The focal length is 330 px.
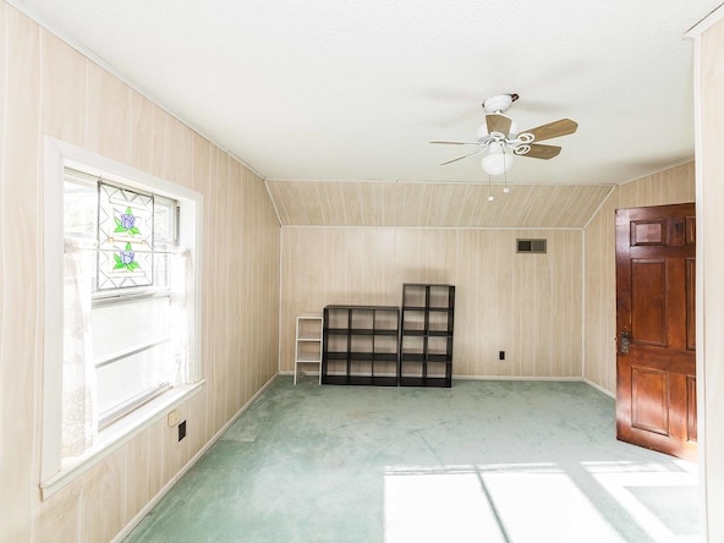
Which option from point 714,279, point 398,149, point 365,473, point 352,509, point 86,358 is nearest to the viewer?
point 714,279

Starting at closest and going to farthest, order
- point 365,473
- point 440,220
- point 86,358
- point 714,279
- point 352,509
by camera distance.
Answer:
1. point 714,279
2. point 86,358
3. point 352,509
4. point 365,473
5. point 440,220

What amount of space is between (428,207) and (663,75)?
2.69m

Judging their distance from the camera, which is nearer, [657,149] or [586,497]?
[586,497]

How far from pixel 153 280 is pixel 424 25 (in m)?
2.28

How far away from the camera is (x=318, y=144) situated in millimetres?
2806

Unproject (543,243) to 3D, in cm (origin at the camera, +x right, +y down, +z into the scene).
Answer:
(253, -39, 456)

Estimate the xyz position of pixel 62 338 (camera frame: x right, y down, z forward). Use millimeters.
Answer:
(-1346, 300, 1504)

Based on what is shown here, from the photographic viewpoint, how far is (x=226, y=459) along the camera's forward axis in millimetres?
2571

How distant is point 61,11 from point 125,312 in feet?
5.05

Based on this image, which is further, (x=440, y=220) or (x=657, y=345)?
(x=440, y=220)

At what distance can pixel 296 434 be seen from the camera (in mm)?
2980

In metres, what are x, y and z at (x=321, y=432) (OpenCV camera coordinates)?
(-0.38, 1.48, 3.04)

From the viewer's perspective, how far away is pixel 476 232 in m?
4.62

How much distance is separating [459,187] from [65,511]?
13.5 ft

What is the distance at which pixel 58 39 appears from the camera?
1464mm

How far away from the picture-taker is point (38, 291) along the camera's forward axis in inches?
54.3

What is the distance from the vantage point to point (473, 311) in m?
4.59

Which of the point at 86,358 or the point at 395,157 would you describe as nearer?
the point at 86,358

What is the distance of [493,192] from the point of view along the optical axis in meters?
4.04

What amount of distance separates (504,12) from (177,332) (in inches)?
104

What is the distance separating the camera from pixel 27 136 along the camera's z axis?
1.34 meters

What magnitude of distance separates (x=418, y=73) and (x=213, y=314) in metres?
2.34
